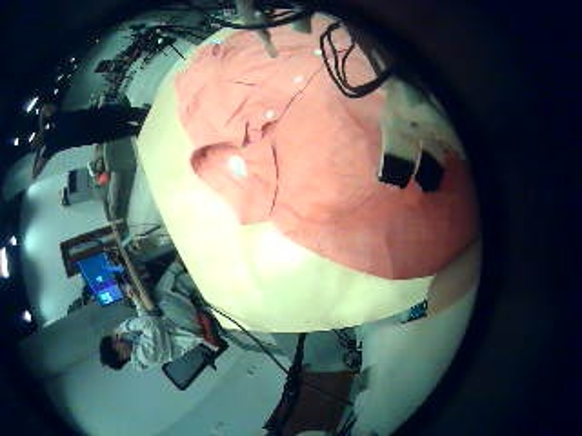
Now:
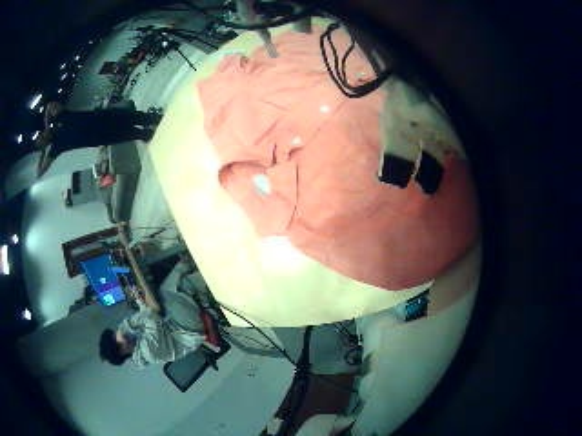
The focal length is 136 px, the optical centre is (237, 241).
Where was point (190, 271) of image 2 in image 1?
[183, 270]
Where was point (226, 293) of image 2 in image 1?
[214, 293]
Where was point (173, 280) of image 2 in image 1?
[168, 279]
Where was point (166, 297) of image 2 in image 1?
[161, 296]
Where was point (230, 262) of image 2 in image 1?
[216, 262]
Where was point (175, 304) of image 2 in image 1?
[170, 303]
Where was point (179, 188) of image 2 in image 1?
[163, 183]
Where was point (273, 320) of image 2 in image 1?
[265, 325]
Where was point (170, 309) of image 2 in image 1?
[165, 309]
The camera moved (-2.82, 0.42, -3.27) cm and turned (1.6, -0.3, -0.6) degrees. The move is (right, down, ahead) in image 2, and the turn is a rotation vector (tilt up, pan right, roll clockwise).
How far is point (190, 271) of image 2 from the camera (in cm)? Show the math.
Same point in image 1: (183, 270)
Lens distortion: small
Without the rotation = (183, 270) rotated by (-1.6, 0.3, 0.6) degrees = (183, 273)
Disparity in x = 183 - 190 = -7 px, too small to triangulate
Depth by eye: about 118.3 cm
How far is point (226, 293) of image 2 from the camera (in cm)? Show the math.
Same point in image 1: (214, 293)
Lens distortion: small
Without the rotation = (214, 293) rotated by (-1.6, 0.3, 0.6) degrees = (214, 297)
Disparity in x = 214 - 226 = -12 px
Pixels from centre = 214 - 237 = -23 px
Depth = (focal length * move right - pixels from centre * move ahead) / disparity = (136 * (-2.82) - (-23) * (-3.27)) / (-12) = (-383.52 - 75.21) / (-12) = -458.73 / (-12) = 38.2 cm
